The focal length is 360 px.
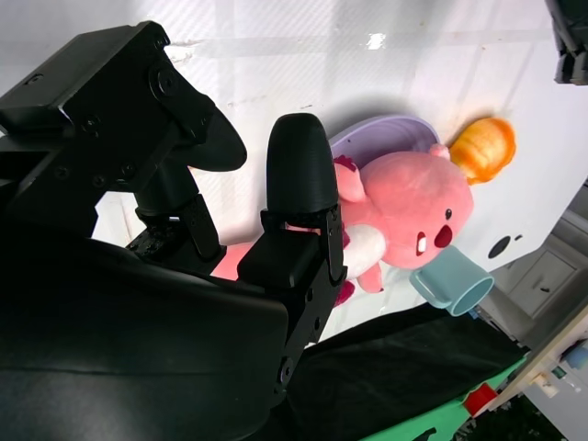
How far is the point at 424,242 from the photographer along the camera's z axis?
311 millimetres

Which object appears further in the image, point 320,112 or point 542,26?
point 542,26

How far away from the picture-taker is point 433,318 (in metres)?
1.105

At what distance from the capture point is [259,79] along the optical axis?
26.6 centimetres

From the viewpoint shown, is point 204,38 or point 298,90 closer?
point 204,38

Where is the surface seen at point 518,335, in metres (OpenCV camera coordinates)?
(1.288, 0.653, 2.079)

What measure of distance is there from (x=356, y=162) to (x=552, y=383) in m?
2.616

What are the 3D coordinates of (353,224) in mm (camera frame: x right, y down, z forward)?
(48, 1, 308)

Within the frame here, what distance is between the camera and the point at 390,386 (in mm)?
931

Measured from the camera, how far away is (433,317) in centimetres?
110.8

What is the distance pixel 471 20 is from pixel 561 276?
6.579ft

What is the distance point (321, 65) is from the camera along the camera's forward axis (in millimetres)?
283

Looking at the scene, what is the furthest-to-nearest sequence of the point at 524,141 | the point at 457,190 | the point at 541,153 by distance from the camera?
the point at 541,153
the point at 524,141
the point at 457,190

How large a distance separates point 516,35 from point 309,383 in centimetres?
82.6

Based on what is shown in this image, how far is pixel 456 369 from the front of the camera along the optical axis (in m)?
1.001

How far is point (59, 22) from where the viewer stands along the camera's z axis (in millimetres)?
191

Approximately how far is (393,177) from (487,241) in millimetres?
440

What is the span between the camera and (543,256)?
1.914 meters

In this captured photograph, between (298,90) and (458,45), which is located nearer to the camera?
(298,90)

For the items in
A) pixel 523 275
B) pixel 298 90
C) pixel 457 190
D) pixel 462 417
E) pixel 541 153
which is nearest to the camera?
pixel 298 90

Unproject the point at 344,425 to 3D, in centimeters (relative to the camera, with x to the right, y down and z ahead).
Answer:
(11.3, 48.1, 85.3)

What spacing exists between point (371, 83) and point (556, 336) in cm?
218.5

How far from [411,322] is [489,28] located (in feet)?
2.922
